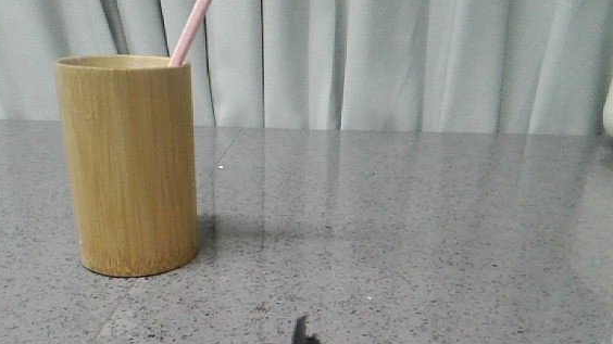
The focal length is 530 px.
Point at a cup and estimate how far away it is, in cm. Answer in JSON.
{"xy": [126, 109], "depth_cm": 30.5}
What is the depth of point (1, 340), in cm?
28.4
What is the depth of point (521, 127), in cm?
73.8
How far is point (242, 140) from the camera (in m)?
0.69
